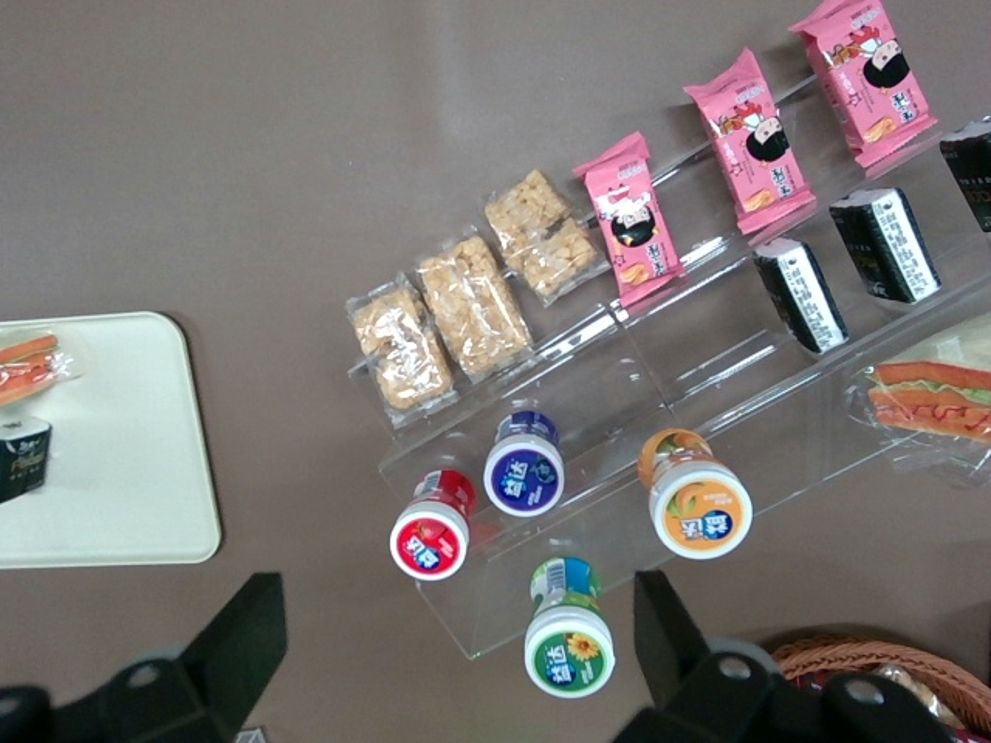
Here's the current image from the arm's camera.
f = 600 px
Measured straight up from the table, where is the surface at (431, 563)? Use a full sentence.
The surface at (431, 563) is 16.9 cm above the table.
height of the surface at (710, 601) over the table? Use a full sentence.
Measured up from the table, the surface at (710, 601) is at 0.0 cm.
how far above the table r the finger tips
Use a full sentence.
The fingertips are 41.1 cm off the table.
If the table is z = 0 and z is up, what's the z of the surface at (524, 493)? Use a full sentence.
Measured up from the table, the surface at (524, 493) is at 16.9 cm.
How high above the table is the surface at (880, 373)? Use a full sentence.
Relative to the table, the height of the surface at (880, 373) is 16.1 cm.
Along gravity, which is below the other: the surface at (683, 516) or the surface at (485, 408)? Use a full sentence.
The one that's lower is the surface at (485, 408).
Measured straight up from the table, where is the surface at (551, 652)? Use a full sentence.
The surface at (551, 652) is 23.1 cm above the table.
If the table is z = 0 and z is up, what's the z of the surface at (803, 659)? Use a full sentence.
Relative to the table, the height of the surface at (803, 659) is 5.6 cm.
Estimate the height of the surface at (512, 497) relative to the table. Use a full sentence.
The surface at (512, 497) is 16.9 cm above the table.
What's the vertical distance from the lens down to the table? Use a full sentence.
The lens's height over the table is 54.9 cm.
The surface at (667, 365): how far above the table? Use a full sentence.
Relative to the table, the height of the surface at (667, 365) is 0.0 cm.
